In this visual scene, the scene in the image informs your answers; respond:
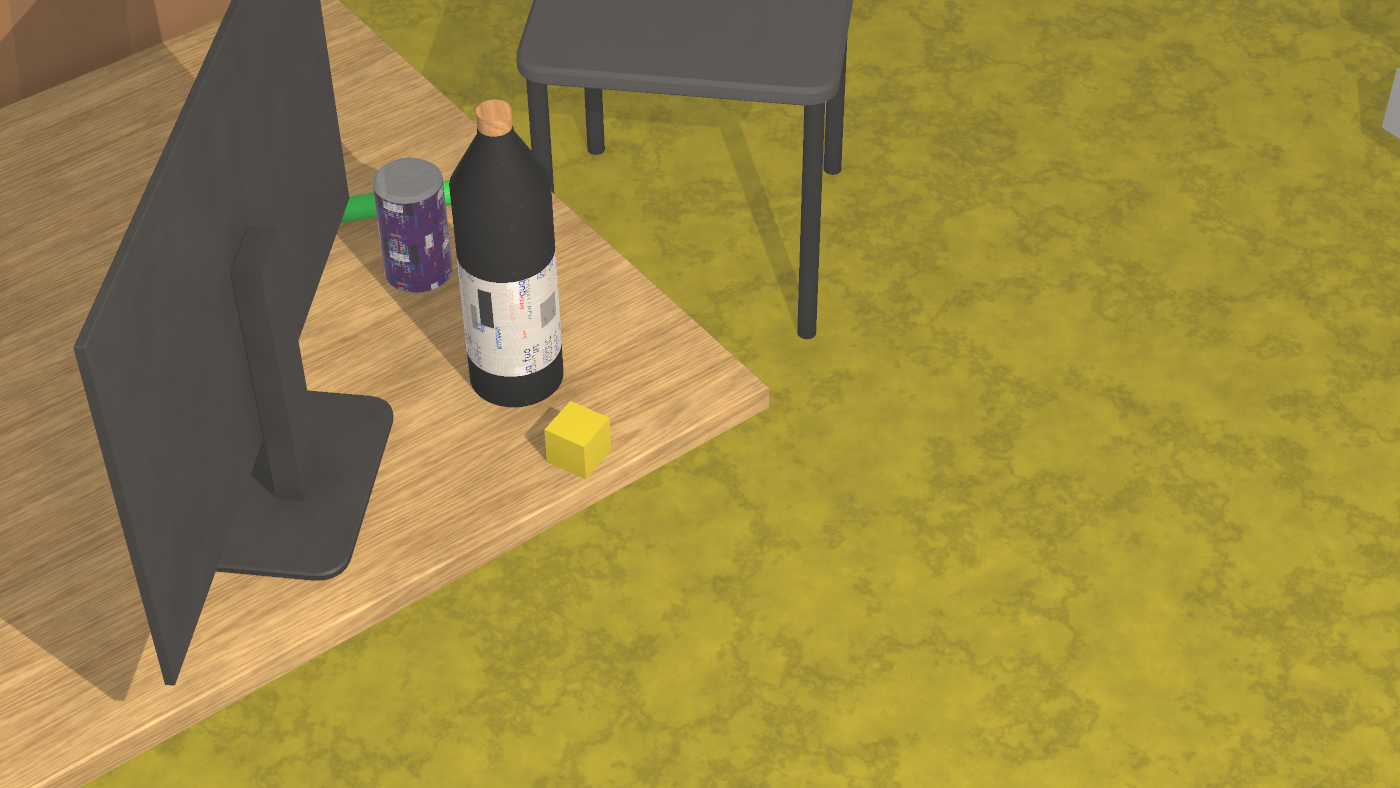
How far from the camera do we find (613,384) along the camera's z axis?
2.18 meters

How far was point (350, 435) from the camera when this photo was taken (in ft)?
6.95

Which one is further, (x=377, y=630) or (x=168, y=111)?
(x=377, y=630)

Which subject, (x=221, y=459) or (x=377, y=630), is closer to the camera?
(x=221, y=459)

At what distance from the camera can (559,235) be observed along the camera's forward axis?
7.633 ft

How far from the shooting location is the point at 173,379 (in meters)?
1.76

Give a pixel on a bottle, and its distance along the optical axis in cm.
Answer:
(507, 264), 203.2 cm

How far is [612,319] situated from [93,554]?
533 mm

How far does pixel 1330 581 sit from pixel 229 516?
1693 millimetres

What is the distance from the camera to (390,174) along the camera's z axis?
220.5 centimetres

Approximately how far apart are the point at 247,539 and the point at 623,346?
1.335 ft

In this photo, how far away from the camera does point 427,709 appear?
9.690 ft

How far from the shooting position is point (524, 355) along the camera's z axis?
6.930 ft

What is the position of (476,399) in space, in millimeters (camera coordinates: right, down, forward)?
(-207, 5, 2164)

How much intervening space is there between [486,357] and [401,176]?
21.0cm

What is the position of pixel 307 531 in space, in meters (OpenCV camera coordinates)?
(-0.342, 0.120, 2.036)

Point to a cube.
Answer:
[578,440]

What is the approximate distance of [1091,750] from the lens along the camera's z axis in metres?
2.90

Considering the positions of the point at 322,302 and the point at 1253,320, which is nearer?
the point at 322,302
